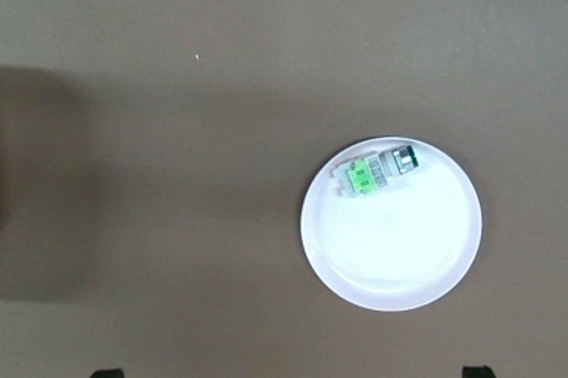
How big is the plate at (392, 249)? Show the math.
Real span ≈ 18.7 cm
Opposite edges: (300, 224), (481, 224)
Span in pixels = 481 − 300 = 181 px
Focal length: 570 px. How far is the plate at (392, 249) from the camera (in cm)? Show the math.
Distance from the camera = focal length × real span ÷ span in pixels = 570 × 18.7 ÷ 181 = 58.9 cm
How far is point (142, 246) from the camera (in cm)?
62.1
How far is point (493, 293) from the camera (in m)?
0.613
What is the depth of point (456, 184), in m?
0.588
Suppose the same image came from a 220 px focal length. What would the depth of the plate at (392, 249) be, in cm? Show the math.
Distance from the camera = focal length × real span ÷ span in pixels = 220 × 18.7 ÷ 181 = 22.7 cm
